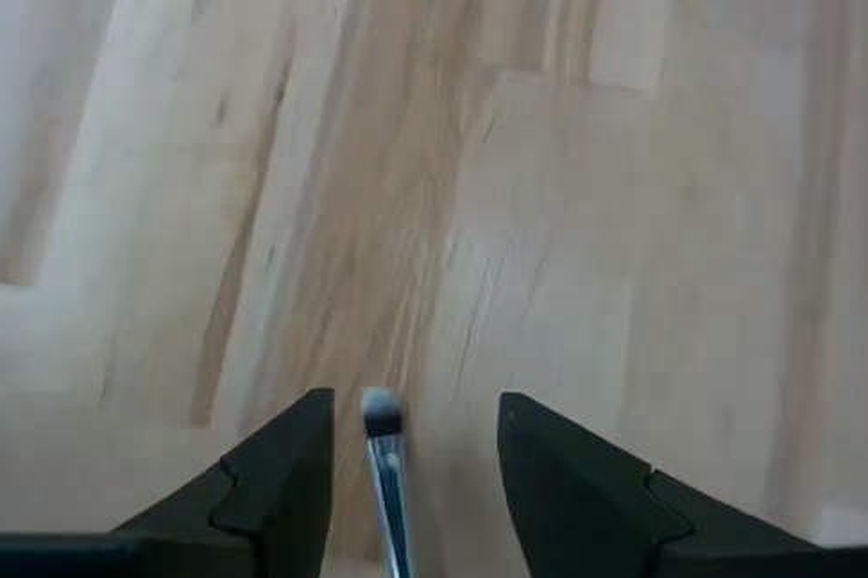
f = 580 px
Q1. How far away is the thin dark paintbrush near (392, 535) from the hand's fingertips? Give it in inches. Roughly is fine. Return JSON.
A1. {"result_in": 1}

